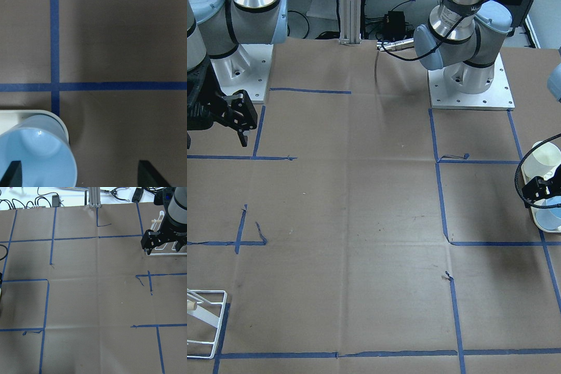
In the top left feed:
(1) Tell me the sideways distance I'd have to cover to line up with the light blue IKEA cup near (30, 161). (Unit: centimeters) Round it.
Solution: left 6
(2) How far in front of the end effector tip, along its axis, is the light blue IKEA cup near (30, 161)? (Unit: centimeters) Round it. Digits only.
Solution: 6
